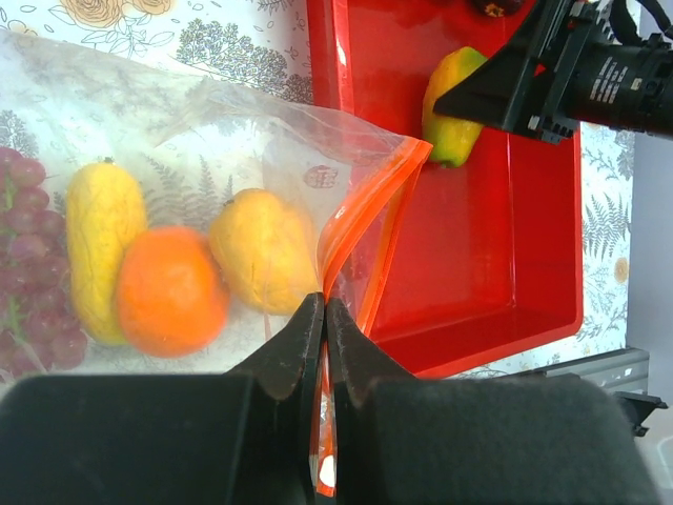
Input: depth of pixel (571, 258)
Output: Estimated at 43.6 cm.
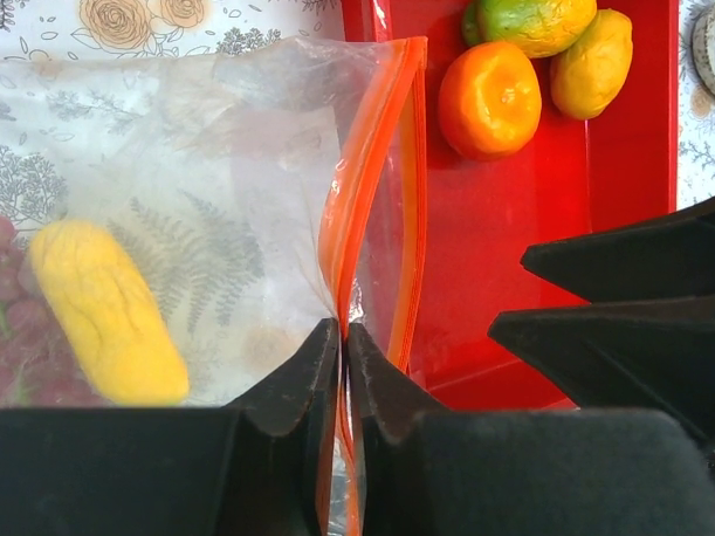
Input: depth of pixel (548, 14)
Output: Estimated at 34.4 cm.
